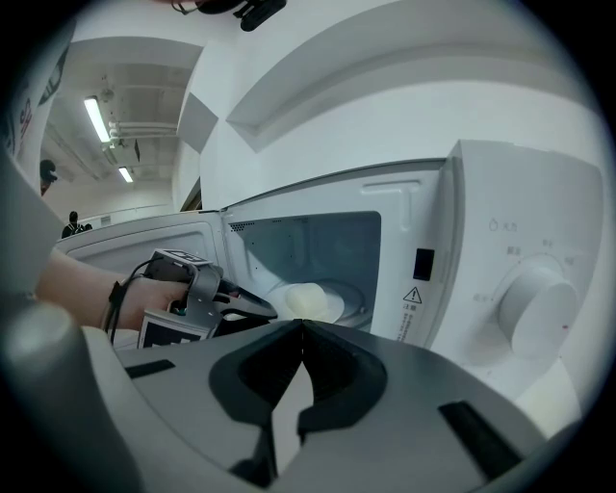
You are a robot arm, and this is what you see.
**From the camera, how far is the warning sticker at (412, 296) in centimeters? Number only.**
8.6

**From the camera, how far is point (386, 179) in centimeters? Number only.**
8.5

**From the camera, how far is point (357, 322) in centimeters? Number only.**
20.8

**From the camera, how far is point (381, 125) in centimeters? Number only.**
28.8

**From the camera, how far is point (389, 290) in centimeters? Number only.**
9.8

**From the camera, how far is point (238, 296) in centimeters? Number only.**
18.3

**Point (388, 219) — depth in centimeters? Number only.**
9.1

